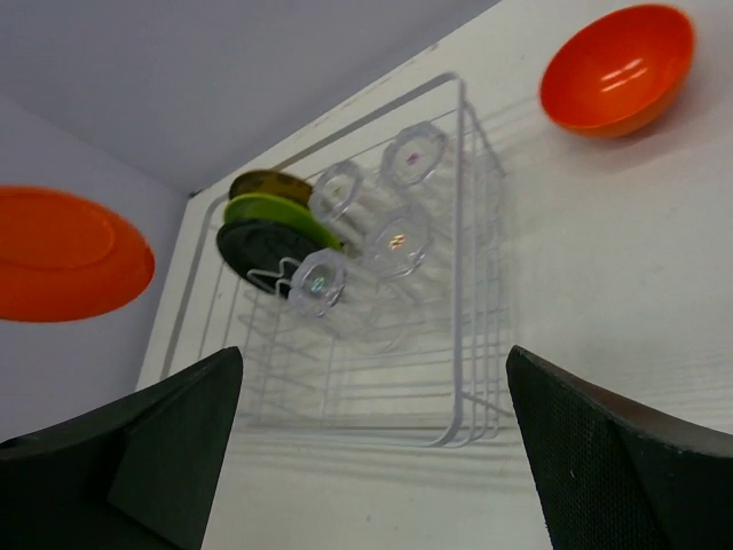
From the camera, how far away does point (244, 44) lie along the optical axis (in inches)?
26.57

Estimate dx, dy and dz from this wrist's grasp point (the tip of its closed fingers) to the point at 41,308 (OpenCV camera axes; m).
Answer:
(-0.212, -0.001, 0.135)

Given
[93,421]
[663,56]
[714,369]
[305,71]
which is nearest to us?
[93,421]

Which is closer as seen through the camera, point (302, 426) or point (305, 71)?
point (302, 426)

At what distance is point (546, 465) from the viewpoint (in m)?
0.114

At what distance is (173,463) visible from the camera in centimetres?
9.7

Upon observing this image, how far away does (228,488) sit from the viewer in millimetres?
556

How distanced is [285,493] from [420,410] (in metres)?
0.194

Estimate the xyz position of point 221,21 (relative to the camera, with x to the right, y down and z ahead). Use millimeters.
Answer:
(-222, -377, 643)

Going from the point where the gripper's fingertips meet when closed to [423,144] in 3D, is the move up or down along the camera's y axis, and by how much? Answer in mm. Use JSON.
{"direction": "up", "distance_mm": 134}

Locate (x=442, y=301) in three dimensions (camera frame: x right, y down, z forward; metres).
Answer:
(0.065, 0.019, 0.441)

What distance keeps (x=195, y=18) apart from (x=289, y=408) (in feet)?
1.847

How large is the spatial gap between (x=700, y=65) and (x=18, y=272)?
0.524 meters

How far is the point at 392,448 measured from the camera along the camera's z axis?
42.1 centimetres

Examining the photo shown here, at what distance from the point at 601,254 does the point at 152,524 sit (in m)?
0.358

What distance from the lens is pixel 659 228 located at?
1.100 feet

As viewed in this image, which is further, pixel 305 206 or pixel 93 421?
pixel 305 206

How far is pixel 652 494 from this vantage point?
2.80 inches

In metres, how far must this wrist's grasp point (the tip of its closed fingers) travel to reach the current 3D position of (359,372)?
0.343

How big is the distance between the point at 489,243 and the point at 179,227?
0.808 m

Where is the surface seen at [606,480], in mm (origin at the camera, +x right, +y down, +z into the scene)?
(44, 38, 85)

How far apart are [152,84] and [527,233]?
68.8cm

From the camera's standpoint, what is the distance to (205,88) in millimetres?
761

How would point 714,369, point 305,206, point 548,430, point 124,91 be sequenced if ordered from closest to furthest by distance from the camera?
1. point 548,430
2. point 714,369
3. point 305,206
4. point 124,91

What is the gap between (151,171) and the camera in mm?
979

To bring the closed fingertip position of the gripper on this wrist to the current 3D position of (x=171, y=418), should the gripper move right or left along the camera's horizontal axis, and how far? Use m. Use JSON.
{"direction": "left", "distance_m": 0.043}
